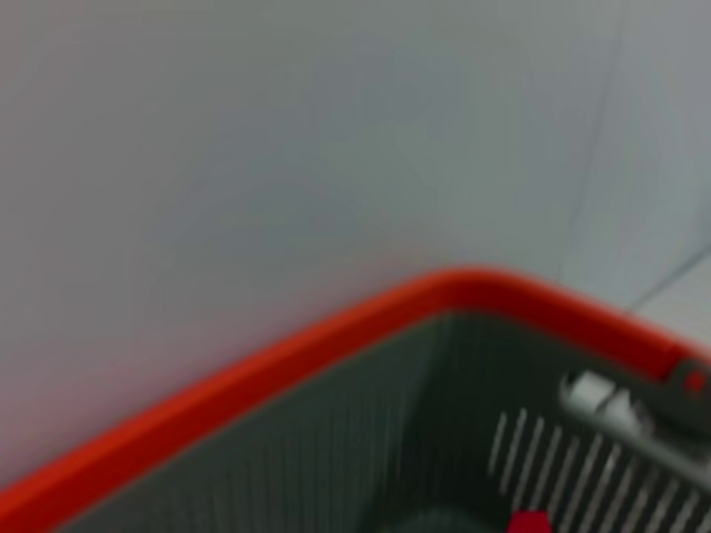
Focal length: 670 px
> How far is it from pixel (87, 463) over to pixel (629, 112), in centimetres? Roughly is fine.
~42 centimetres.
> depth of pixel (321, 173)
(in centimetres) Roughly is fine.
~30 centimetres.
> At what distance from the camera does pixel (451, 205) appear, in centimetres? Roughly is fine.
~37 centimetres.
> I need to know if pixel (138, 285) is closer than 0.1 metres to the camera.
Nope.
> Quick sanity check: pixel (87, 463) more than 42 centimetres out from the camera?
Nope.
